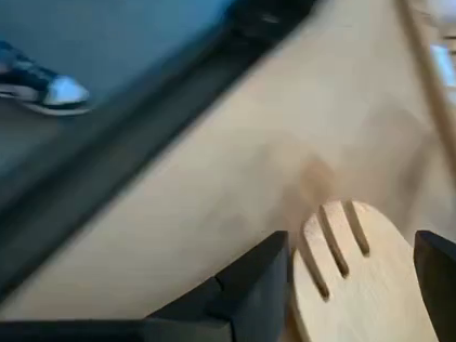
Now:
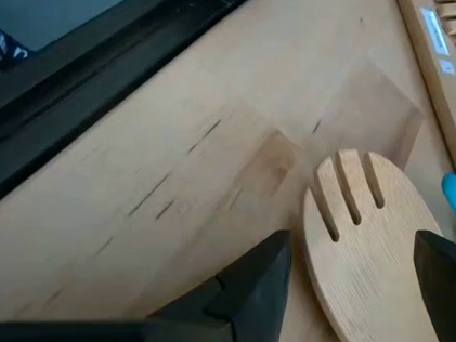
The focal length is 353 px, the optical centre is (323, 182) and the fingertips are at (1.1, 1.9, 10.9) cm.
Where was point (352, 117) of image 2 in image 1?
[373, 149]
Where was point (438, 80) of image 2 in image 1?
[448, 110]
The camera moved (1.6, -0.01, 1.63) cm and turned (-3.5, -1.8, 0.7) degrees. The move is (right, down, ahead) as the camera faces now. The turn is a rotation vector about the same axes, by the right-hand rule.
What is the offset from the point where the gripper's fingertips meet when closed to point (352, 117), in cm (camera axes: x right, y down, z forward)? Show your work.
In image 1: (373, 149)
Lens distortion: small
Corrected for the turn = (373, 149) rotated by (3.5, 1.8, -0.7) degrees = (384, 126)
Parallax in x = 384 - 352 = 32 px
Pixels from centre = 384 - 323 = 61 px
Depth = (focal length × move right - pixels from centre × move ahead) / parallax = (353 × 1.6 - 61 × 1.63) / 32 = (564.8 - 99.43) / 32 = 465.37 / 32 = 14.5 cm
Right of the camera = (x - centre x) × depth / focal length = (352 - 323) × 14.5 / 353 = 1.2 cm
Down from the camera = (y - centre y) × depth / focal length = (117 - 182) × 14.5 / 353 = -2.7 cm
From the fingertips = (right, down, depth) - fingertips = (1.2, -2.7, 14.5) - (1.1, 1.9, 10.9) = (0.1, -4.6, 3.6) cm
Between the fingers? no
